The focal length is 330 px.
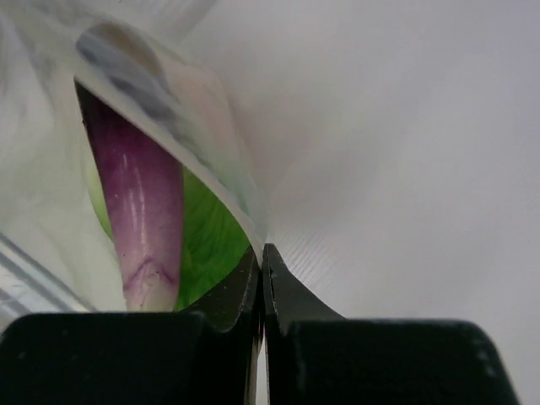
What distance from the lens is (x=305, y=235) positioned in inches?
14.74

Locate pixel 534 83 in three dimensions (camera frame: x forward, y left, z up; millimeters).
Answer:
(393, -318, 147)

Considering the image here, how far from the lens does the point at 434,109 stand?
382 millimetres

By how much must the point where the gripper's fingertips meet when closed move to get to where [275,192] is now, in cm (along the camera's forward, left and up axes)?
(22.1, -1.0, 3.4)

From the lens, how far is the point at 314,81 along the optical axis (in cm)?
37.0

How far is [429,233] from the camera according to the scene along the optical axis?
0.386 metres

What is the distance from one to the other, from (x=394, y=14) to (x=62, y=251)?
45.6 cm

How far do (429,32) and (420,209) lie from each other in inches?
8.12

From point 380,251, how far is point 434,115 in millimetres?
170

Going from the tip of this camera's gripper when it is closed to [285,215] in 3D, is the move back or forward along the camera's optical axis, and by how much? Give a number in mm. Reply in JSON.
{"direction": "forward", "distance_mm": 223}

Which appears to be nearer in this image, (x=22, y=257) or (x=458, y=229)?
(x=22, y=257)

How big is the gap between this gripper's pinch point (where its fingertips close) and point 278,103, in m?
0.256

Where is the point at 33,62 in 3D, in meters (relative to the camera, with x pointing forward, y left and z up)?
(0.344, 0.249, 0.150)

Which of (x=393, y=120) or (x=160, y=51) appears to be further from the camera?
(x=393, y=120)

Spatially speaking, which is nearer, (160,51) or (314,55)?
(160,51)

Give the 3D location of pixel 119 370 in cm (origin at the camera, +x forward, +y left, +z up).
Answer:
(3.0, 1.4, -1.5)

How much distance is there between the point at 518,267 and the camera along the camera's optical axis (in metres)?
0.398

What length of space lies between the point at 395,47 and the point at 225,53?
194 millimetres

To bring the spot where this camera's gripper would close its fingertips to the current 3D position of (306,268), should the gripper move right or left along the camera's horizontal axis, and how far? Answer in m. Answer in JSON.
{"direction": "right", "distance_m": 0.045}

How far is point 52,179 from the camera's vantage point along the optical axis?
350 mm

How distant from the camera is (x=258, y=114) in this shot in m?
0.366

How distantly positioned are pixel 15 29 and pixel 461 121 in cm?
49.9

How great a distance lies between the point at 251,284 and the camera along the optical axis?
0.325ft

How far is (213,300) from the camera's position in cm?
8.6

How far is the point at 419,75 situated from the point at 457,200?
0.153 meters
